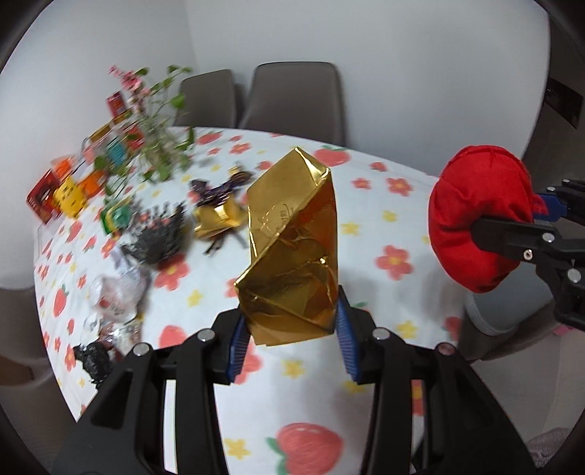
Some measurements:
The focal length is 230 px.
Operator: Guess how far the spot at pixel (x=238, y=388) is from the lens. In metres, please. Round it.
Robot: Roughly 0.21 m.
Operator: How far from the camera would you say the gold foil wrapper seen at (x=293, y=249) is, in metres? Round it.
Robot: Roughly 0.10 m.
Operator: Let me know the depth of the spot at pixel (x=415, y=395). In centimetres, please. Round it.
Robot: Roughly 18 cm.
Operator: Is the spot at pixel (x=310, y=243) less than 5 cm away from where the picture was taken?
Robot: No.
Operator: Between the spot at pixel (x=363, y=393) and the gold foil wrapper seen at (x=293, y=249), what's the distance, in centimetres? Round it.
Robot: Roughly 20 cm.
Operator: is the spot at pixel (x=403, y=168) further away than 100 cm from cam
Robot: No.
